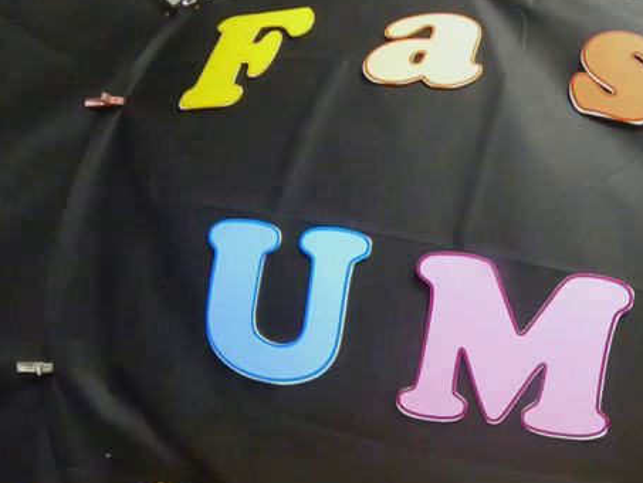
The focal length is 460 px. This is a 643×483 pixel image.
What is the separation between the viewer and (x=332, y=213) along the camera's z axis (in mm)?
818

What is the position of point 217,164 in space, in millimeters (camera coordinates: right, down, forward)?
(-225, -183, 942)

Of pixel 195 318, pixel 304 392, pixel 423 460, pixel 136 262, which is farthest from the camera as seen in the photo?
pixel 136 262

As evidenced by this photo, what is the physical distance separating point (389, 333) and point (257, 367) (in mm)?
260

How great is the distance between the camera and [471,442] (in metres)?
0.640

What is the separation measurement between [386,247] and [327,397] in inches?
11.88

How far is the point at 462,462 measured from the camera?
63.9 centimetres

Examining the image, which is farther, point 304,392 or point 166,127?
point 166,127

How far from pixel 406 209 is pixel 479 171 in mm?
141

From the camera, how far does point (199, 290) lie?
89.8 centimetres

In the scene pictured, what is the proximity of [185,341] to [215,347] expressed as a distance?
0.266 ft

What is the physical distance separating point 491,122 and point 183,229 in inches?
24.75

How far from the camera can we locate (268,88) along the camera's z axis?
37.28 inches

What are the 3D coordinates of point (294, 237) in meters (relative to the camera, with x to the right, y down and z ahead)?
(-0.049, -0.008, 0.836)

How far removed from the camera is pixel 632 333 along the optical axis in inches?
22.87

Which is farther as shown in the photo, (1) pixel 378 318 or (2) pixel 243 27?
(2) pixel 243 27

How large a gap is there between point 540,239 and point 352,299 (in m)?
0.325

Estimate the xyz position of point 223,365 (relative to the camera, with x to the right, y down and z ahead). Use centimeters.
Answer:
(-19.9, 24.9, 85.2)

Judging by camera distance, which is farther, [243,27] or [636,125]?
[243,27]

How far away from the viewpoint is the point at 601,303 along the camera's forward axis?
0.609 m

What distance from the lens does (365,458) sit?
0.707 meters

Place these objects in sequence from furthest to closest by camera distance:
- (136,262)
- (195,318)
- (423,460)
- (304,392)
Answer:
(136,262) → (195,318) → (304,392) → (423,460)

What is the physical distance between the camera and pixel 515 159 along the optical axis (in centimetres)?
72.9
